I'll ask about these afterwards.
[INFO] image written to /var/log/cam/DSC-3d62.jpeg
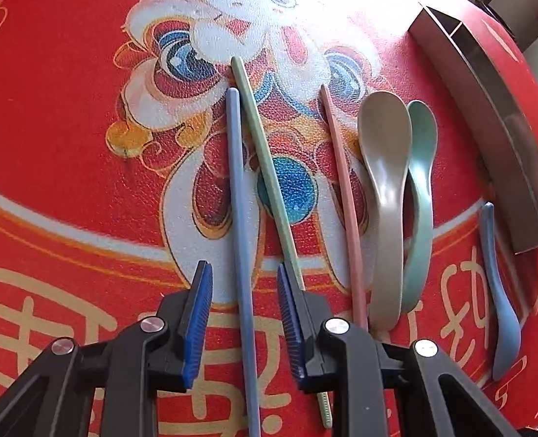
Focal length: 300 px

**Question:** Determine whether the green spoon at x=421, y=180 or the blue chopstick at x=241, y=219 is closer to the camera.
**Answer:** the blue chopstick

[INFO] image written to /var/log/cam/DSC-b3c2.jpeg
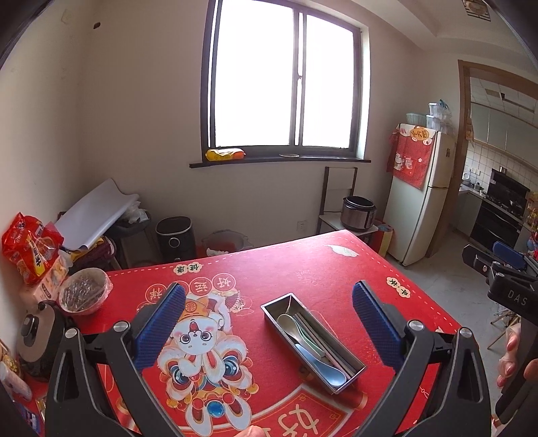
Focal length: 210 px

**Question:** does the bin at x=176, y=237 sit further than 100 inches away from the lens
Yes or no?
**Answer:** no

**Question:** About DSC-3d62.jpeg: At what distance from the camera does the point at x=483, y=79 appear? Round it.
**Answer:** 11 inches

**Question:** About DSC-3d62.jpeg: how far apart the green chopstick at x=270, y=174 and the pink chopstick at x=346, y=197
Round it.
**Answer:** 2 inches

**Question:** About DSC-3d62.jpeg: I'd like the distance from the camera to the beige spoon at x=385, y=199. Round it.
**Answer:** 6 inches

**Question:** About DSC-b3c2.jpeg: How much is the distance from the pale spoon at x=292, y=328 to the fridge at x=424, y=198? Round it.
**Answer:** 68 inches

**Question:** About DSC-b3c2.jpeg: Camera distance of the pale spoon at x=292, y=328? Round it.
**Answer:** 18 inches

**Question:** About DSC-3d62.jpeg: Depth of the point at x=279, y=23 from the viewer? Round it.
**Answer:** 8 inches

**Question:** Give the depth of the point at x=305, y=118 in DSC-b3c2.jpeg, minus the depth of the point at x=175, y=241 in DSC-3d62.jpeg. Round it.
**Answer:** 54 inches

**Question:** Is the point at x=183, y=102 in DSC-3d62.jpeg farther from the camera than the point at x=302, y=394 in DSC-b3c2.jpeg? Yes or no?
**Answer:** no

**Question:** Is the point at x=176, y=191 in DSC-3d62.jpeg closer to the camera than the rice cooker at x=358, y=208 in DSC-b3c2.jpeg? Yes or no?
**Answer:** yes

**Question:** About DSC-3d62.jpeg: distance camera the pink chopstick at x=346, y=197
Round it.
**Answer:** 7 inches

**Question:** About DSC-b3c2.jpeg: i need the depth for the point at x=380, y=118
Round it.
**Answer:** 62 inches

